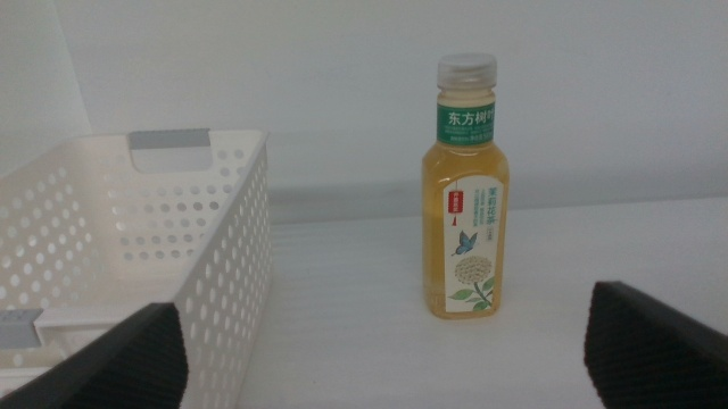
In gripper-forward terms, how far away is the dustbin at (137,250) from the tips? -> 13.6 in.
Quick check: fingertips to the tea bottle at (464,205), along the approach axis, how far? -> 9.6 in.
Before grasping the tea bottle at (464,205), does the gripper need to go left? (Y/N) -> N.
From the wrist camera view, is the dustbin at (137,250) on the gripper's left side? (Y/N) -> Y.
